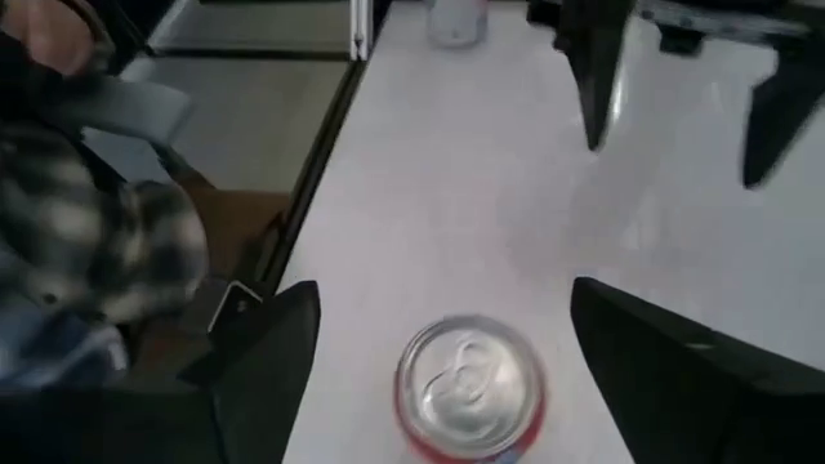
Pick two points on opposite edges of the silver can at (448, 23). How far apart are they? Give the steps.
Actual size ~ 6.6 cm
Edge pixels: (427, 23), (486, 23)
Apparent size = 486 - 427 = 59 px
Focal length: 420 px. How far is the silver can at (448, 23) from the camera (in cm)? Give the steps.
Depth = focal length * actual size / apparent size = 420 * 6.6 / 59 = 47.0 cm
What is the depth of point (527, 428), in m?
0.156
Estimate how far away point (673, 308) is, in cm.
27.8
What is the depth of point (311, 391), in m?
0.286
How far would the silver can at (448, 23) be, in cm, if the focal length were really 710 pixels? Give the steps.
Depth = focal length * actual size / apparent size = 710 * 6.6 / 59 = 79.4 cm
